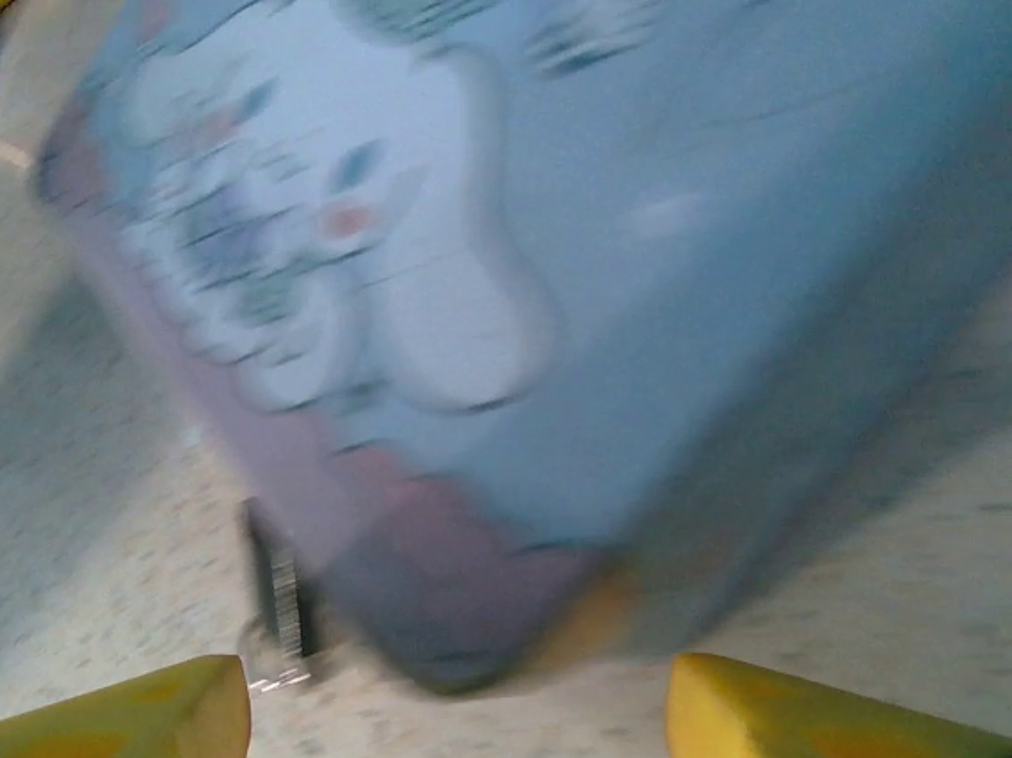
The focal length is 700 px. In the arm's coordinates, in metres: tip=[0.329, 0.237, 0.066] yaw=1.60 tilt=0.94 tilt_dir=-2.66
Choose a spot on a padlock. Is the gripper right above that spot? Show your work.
Padlock: pixel (274, 595)
Going straight down, the gripper lands at: (455, 691)
Gap right in the picture ≈ -0.088 m
Gap up in the picture ≈ 0.025 m
Picture right, in the arm's axes = (cos(yaw), sin(yaw)) = (cos(1.60), sin(1.60)) = (-0.029, 1.000)
Picture up, in the arm's axes = (-sin(yaw), cos(yaw)) = (-1.000, -0.029)
Move = gap right × picture right + gap up × picture up = -0.088 × (-0.029, 1.000) + 0.025 × (-1.000, -0.029) = (-0.022, -0.089) m
Target = tip + move = (0.329, 0.237) + (-0.022, -0.089) = (0.307, 0.148) m
Distance to move = √((-0.022)² + (-0.089)²) = 0.092 m
Lined up (within 0.02 m)? 0.092 ≥ 0.02, so no
